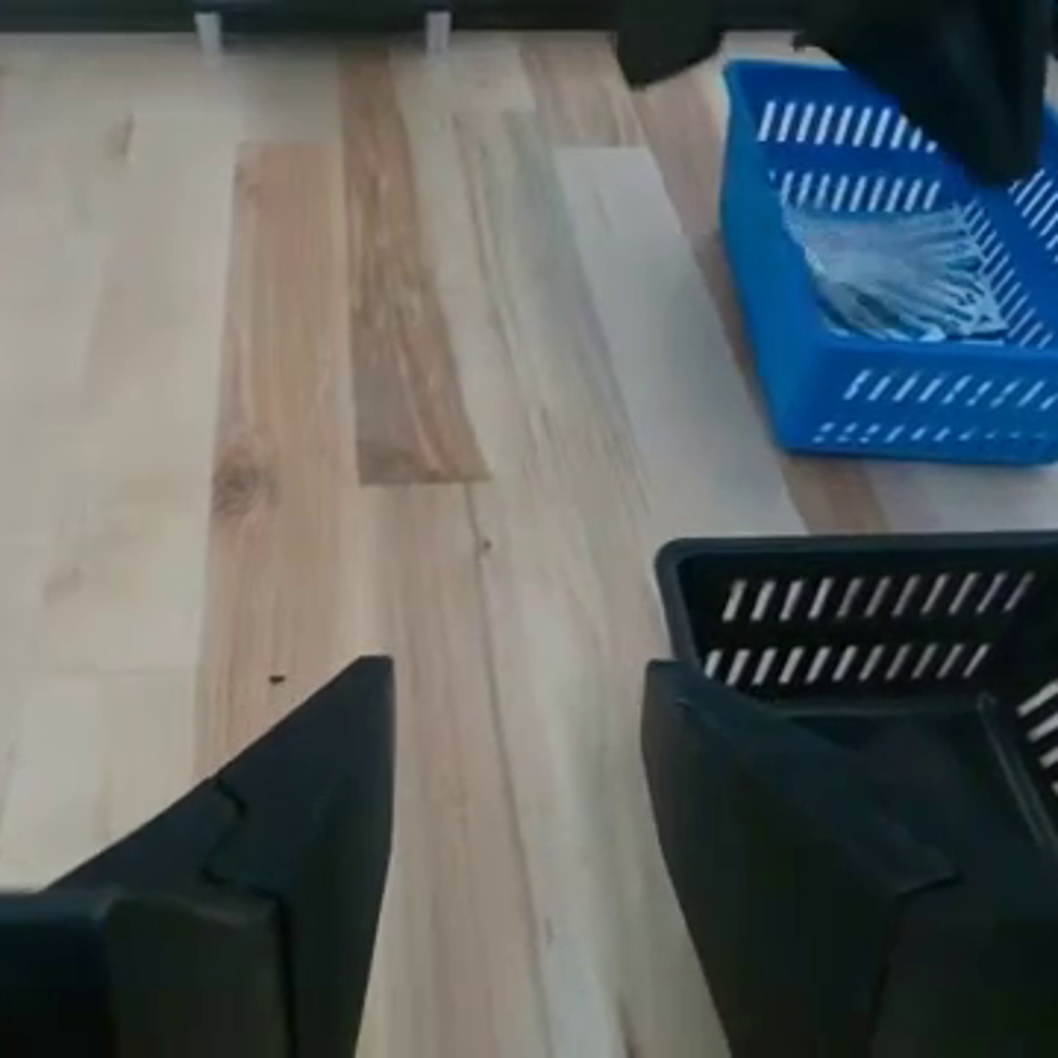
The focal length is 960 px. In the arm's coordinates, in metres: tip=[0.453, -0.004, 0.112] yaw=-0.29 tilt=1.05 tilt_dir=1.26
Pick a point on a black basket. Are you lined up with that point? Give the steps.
Black basket: at (1018, 692)
Spot straight below the gripper: (458, 981)
Error right in the image ≈ 0.142 m
Error up in the image ≈ 0.064 m
Image right, in the arm's axes = (cos(yaw), sin(yaw)) = (cos(-0.29), sin(-0.29)) = (0.958, -0.286)
Image up, in the arm's axes = (-sin(yaw), cos(yaw)) = (0.286, 0.958)
Move = error right × image right + error up × image up = 0.142 × (0.958, -0.286) + 0.064 × (0.286, 0.958) = (0.154, 0.021) m
Goal = tip + move = (0.453, -0.004) + (0.154, 0.021) = (0.607, 0.017) m
Length of the move = √(0.154² + 0.021²) = 0.155 m
Lined up (within 0.02 m)? 0.155 ≥ 0.02, so no
